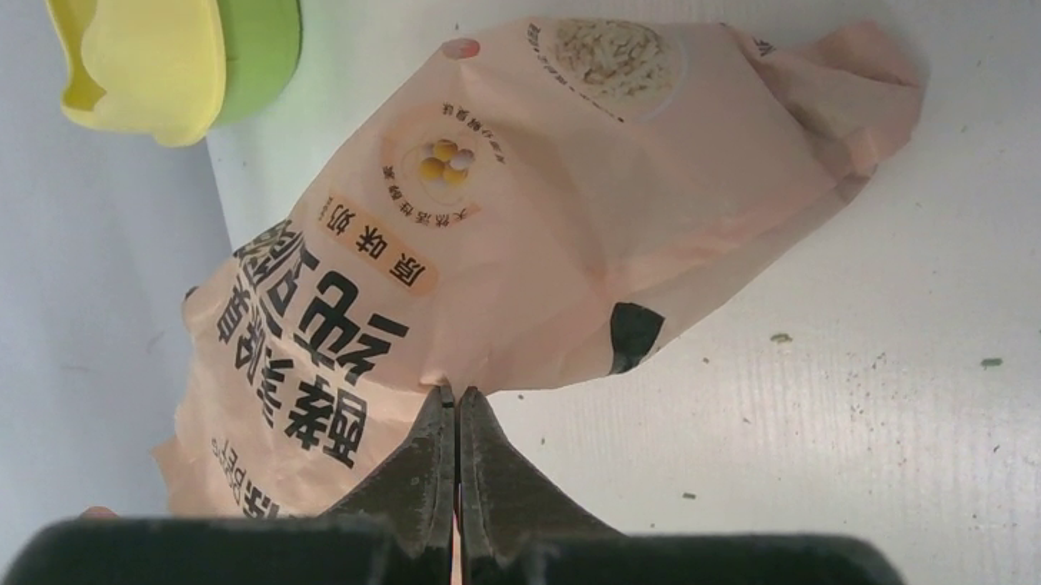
### Would you mind estimating how wide the peach-pink bag at 601,160 is? Round it.
The span of the peach-pink bag at 601,160 from edge to edge is 4 inches.

### If you measured the peach-pink bag at 601,160 with a tape, what would you get along its longest side? Round it.
At its longest, the peach-pink bag at 601,160 measures roughly 10 inches.

### Can you tell how far the peach-pink bag at 601,160 is from the camera? Round it.
From where the picture was taken, the peach-pink bag at 601,160 is about 6 inches away.

